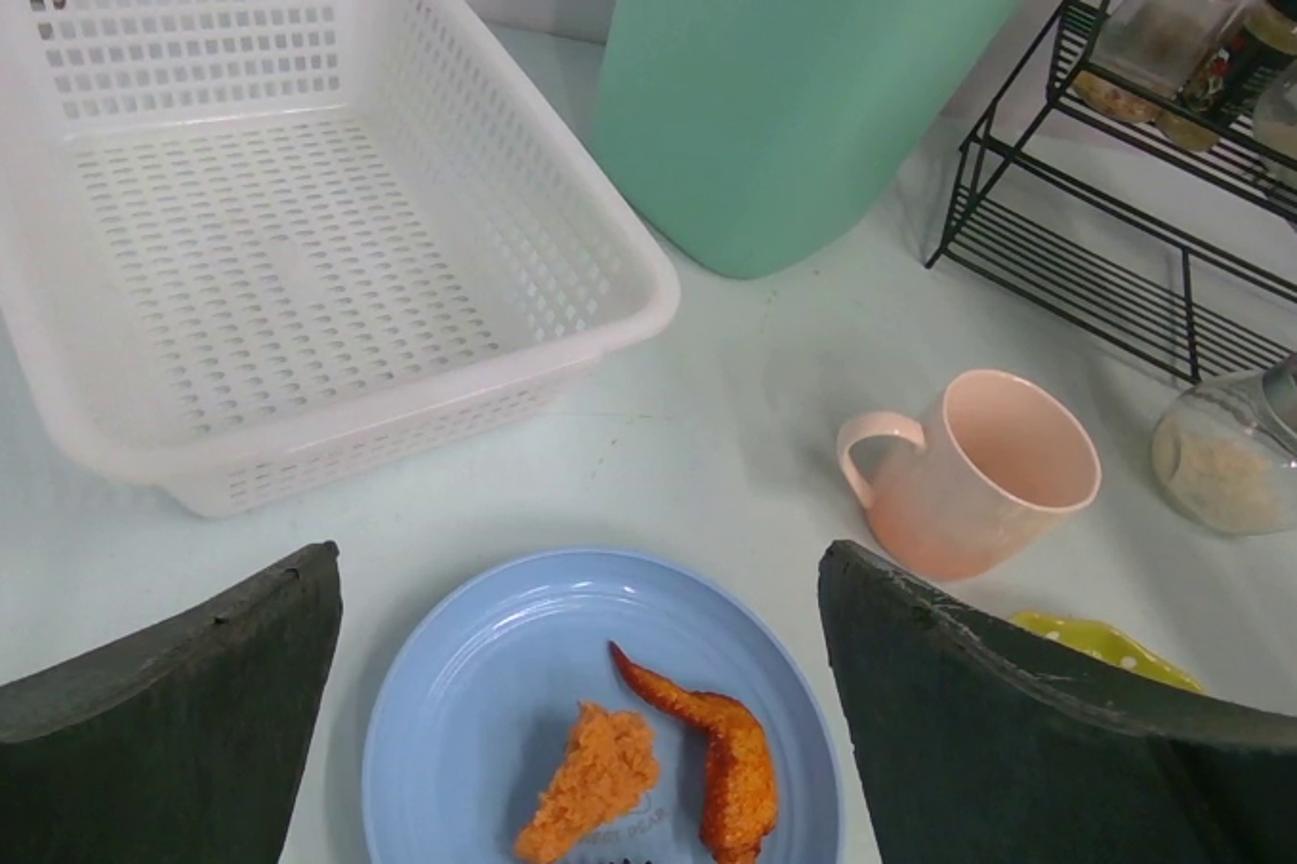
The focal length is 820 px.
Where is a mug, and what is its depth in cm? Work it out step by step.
Position in the image: (977, 514)
Edges: (869, 520), (1074, 418)
Size in pixels = sqrt((1074 - 869)**2 + (520 - 418)**2) = 229 px
Physical size ~ 11.6 cm
Depth = focal length * physical size / size in pixels = 820 * 11.6 / 229 = 41.5 cm
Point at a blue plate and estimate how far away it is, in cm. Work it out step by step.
Position in the image: (506, 653)
Edges: (369, 733), (826, 733)
Size in pixels = 826 - 369 = 457 px
Physical size ~ 19.5 cm
Depth = focal length * physical size / size in pixels = 820 * 19.5 / 457 = 35.0 cm
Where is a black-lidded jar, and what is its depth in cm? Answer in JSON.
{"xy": [1219, 103], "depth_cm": 49.3}
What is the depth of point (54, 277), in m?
0.347
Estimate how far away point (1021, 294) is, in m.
0.629
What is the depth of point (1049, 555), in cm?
48.6
